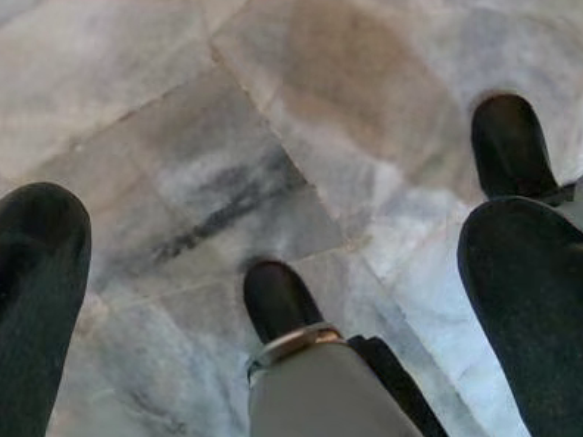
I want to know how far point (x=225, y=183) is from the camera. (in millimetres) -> 638 mm.
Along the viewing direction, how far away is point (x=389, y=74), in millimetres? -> 635 mm.
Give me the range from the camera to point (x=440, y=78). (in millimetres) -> 638 mm.
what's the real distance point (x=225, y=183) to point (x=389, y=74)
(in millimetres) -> 207 mm.
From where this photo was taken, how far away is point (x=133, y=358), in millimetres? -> 652 mm.
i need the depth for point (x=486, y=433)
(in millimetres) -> 670 mm.
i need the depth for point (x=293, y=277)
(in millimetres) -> 641 mm.
